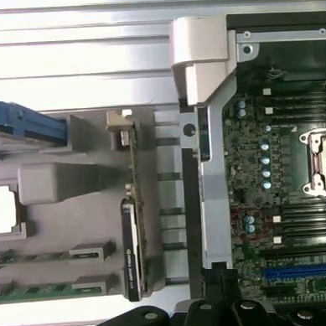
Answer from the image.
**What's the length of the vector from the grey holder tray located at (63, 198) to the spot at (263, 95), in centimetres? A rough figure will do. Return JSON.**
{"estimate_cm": 23}

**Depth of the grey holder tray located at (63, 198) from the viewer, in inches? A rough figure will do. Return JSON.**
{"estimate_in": 10}

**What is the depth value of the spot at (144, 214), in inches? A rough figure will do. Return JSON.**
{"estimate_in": 15}

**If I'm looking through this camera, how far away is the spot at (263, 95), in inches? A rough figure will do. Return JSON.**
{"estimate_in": 14}

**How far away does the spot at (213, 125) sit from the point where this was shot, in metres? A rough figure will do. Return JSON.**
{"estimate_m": 0.22}

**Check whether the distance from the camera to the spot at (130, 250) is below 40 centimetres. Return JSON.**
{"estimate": true}

